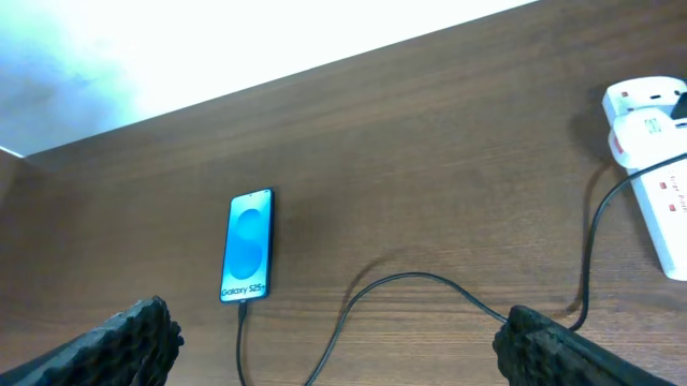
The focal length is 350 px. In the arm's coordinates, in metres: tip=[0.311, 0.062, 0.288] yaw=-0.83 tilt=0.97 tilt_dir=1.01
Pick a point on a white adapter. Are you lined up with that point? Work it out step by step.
White adapter: pixel (647, 135)
Where the gripper would land if lowered straight down: (453, 362)
Gap right in the picture ≈ 0.200 m
Gap up in the picture ≈ 0.177 m
Picture right, in the arm's axes = (cos(yaw), sin(yaw)) = (cos(-0.83), sin(-0.83)) = (0.675, -0.738)
Picture up, in the arm's axes = (-sin(yaw), cos(yaw)) = (0.738, 0.675)
Move = gap right * picture right + gap up * picture up = 0.200 * (0.675, -0.738) + 0.177 * (0.738, 0.675) = (0.266, -0.028) m
New position = tip + move = (0.311, 0.062) + (0.266, -0.028) = (0.577, 0.034) m
Distance to move = sqrt(0.266^2 + (-0.028)^2) = 0.267 m
Lined up (within 0.02 m)? 0.267 >= 0.02, so no
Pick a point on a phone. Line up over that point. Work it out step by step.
Phone: pixel (251, 208)
Where the gripper would land if lowered straight down: (453, 362)
Gap right in the picture ≈ -0.255 m
Gap up in the picture ≈ 0.205 m
Picture right, in the arm's axes = (cos(yaw), sin(yaw)) = (cos(-0.83), sin(-0.83)) = (0.675, -0.738)
Picture up, in the arm's axes = (-sin(yaw), cos(yaw)) = (0.738, 0.675)
Move = gap right * picture right + gap up * picture up = -0.255 * (0.675, -0.738) + 0.205 * (0.738, 0.675) = (-0.021, 0.327) m
New position = tip + move = (0.311, 0.062) + (-0.021, 0.327) = (0.290, 0.389) m
Distance to move = sqrt((-0.021)^2 + 0.327^2) = 0.328 m
Lined up already (within 0.02 m)? 0.328 >= 0.02, so no
